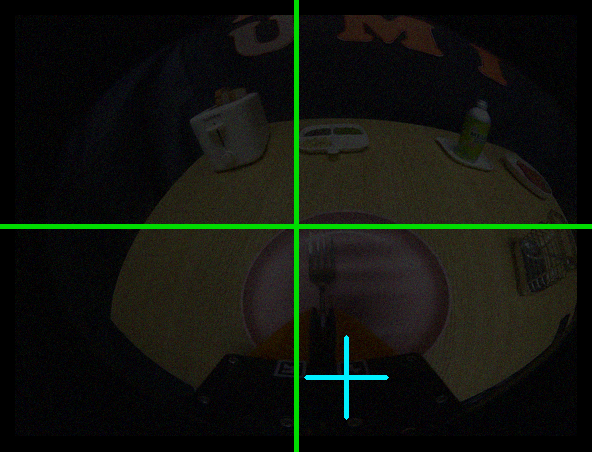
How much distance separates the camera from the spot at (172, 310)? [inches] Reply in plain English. Its depth is about 8.4 in.
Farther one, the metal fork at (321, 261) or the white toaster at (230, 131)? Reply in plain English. Farther: the white toaster
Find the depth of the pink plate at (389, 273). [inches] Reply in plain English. Its depth is about 7.3 in.
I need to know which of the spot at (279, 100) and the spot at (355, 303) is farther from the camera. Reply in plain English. The spot at (279, 100) is deeper.
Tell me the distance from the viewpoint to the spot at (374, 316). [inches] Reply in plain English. The camera is 6.3 in from the spot at (374, 316).
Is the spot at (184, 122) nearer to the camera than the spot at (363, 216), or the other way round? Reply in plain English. The spot at (363, 216) is closer.
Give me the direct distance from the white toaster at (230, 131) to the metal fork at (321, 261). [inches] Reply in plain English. Around 13.0 in.
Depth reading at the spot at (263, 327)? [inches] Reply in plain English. That's 6.6 in.
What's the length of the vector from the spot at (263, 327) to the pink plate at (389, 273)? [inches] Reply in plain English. Approximately 5.9 in.
